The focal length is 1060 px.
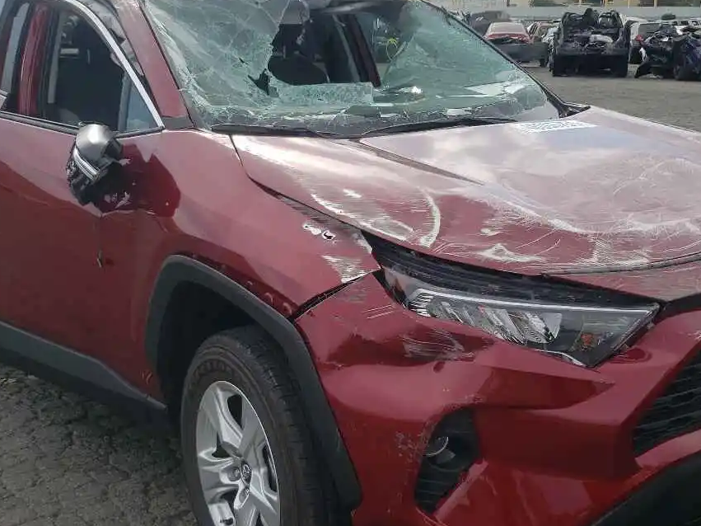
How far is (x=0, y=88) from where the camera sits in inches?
159

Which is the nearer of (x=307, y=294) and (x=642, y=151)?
(x=307, y=294)

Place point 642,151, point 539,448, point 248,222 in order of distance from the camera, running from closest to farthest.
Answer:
point 539,448 < point 248,222 < point 642,151

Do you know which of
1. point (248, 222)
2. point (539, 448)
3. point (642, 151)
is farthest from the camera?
point (642, 151)

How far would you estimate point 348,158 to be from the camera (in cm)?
290

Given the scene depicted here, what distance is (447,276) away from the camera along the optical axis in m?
2.39

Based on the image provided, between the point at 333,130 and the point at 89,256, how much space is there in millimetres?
876

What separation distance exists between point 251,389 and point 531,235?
0.81 metres

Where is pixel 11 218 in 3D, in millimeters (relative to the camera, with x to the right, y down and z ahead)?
(-1209, -157, 3777)

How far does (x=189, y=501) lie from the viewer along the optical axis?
3.55 meters

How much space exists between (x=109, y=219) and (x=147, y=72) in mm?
471

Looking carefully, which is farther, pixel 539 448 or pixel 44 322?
pixel 44 322

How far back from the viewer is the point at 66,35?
150 inches

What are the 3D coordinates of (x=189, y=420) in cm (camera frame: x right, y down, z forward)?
(-46, 45, 303)

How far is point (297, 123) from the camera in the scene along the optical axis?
3.24 m

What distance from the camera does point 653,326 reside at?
91.4 inches

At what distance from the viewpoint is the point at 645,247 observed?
97.8 inches

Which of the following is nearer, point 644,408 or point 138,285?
point 644,408

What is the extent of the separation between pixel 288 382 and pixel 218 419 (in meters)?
0.40

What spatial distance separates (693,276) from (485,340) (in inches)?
20.8

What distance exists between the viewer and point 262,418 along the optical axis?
266 centimetres

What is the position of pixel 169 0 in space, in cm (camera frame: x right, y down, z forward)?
(-61, -88, 357)

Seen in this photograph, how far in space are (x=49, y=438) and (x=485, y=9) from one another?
236ft
